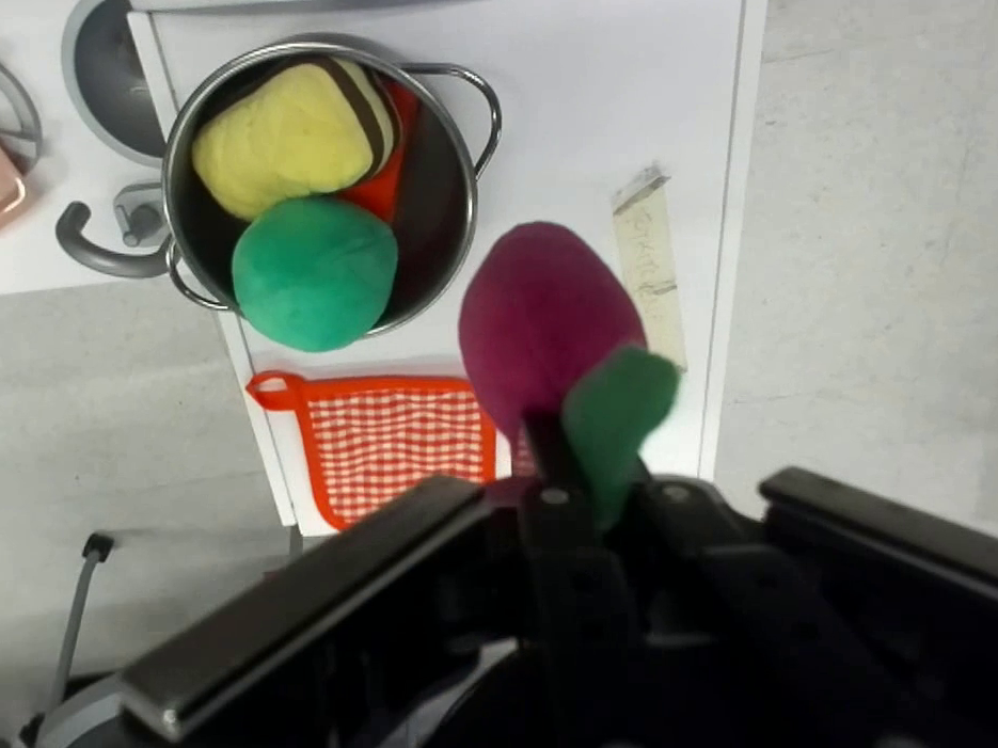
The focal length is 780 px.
In the image, should the yellow plush at (299,140) move up or down to reach the green round plush at (314,259)?
(A) up
(B) down
B
Considering only horizontal position, should the green round plush at (314,259) be moved right or left to be centred in the frame?
(A) right
(B) left
A
Hey, how would you shift the pot at (437,190) so it ends up where the green round plush at (314,259) is? Use the camera's left/right, up/down and forward/back.
(A) 4.5 centimetres right, 3.2 centimetres up and 2.6 centimetres back
(B) 4.5 centimetres right, 3.2 centimetres down and 2.6 centimetres back
(C) 4.5 centimetres left, 3.2 centimetres up and 2.6 centimetres back
(D) 4.5 centimetres left, 3.2 centimetres down and 2.6 centimetres back
D
With the gripper camera view in mind, would the green round plush at (314,259) be narrower than 3 centimetres?
(A) No
(B) Yes
A
If the camera stays put, does the yellow plush at (299,140) need to go right or left to end up horizontally centred?
(A) left
(B) right
B
